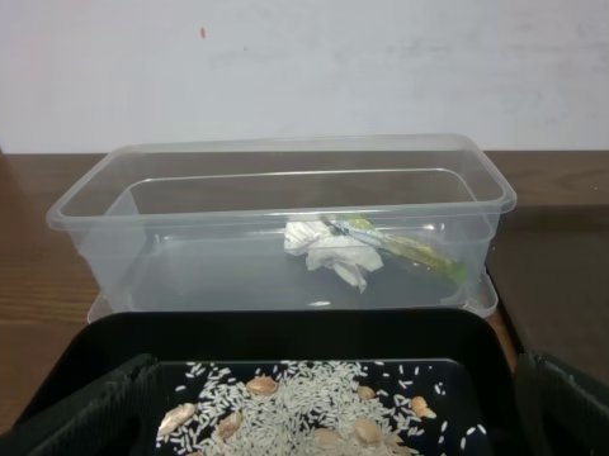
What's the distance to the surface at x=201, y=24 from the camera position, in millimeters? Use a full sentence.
Seen from the camera, the surface at x=201, y=24 lies at a depth of 527 mm.

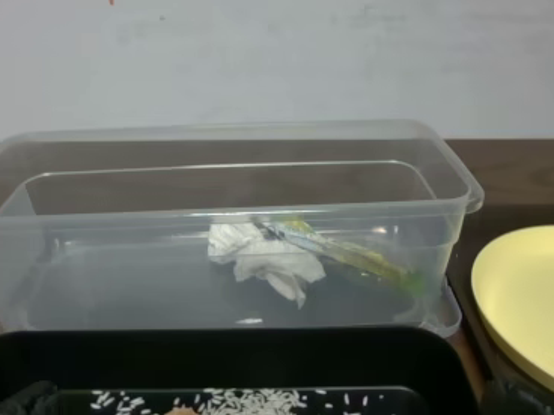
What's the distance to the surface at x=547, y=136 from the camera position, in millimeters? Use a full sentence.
Seen from the camera, the surface at x=547, y=136 lies at a depth of 594 mm.

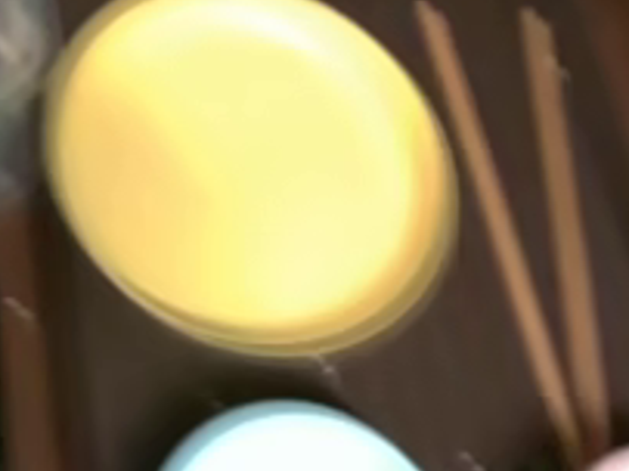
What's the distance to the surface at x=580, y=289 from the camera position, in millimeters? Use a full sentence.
Seen from the camera, the surface at x=580, y=289 lies at a depth of 520 mm.

